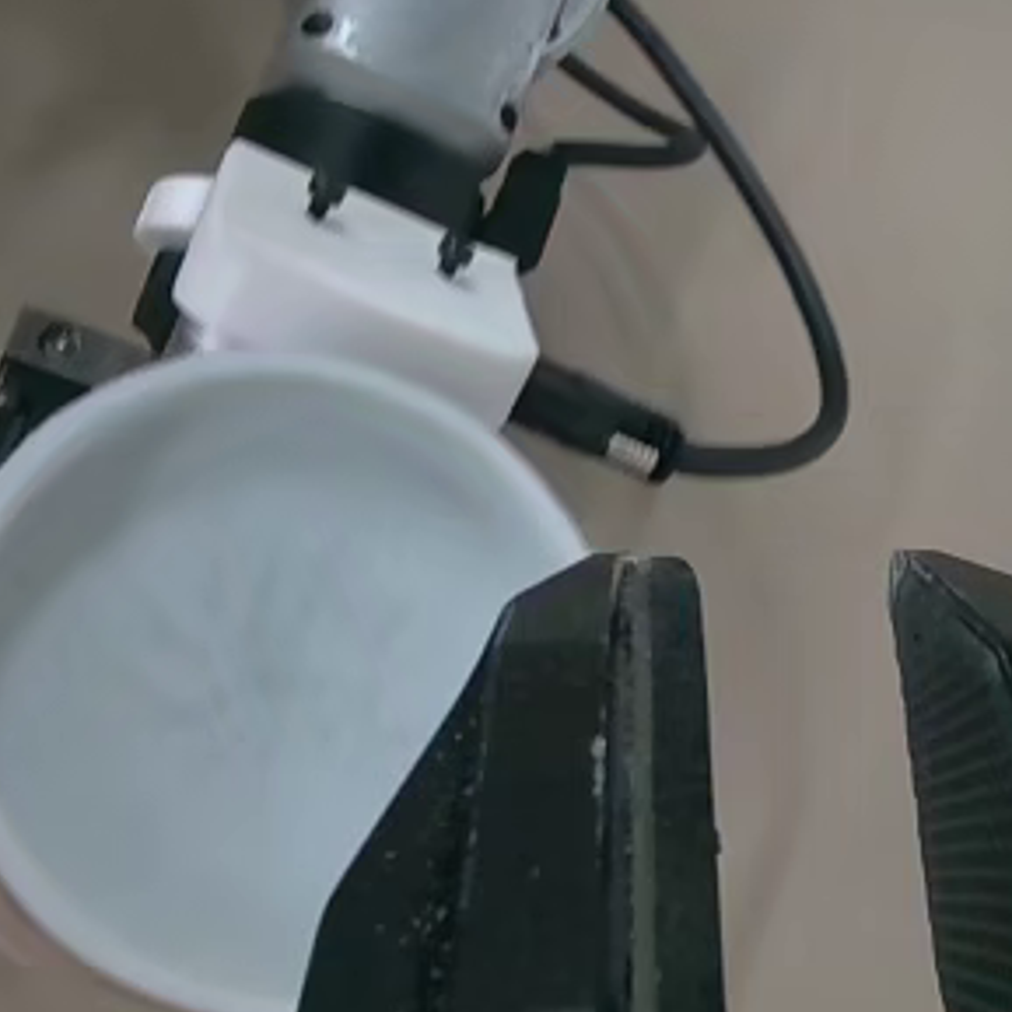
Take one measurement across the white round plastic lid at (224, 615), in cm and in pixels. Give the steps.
True size ≈ 6.0 cm
Opposite edges: (37, 920), (373, 374)
Apparent size = √((373 − 37)² + (920 − 374)²) = 641 px
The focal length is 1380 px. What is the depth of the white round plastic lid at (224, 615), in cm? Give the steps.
Depth = focal length × true size ÷ apparent size = 1380 × 6.0 ÷ 641 = 12.9 cm
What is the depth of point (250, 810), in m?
0.14
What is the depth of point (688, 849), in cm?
6.6
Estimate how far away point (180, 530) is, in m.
0.14
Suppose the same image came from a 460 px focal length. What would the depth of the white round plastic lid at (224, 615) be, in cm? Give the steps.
Depth = focal length × true size ÷ apparent size = 460 × 6.0 ÷ 641 = 4.3 cm
